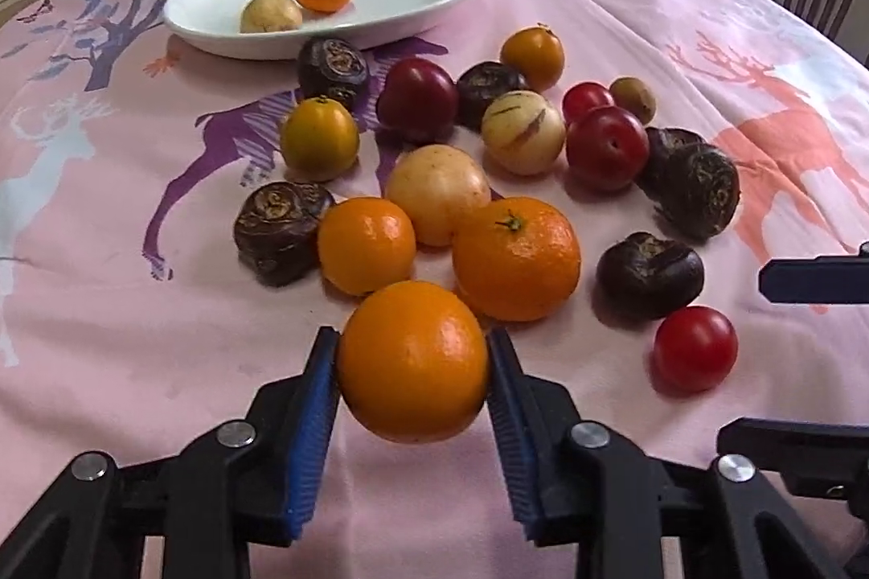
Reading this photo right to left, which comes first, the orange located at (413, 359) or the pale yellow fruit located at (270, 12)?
The orange
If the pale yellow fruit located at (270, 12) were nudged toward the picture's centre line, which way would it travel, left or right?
Right
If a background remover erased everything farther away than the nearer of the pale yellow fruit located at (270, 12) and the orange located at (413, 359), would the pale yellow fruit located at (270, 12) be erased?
Yes
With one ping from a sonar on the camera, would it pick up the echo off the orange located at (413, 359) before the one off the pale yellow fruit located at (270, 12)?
Yes
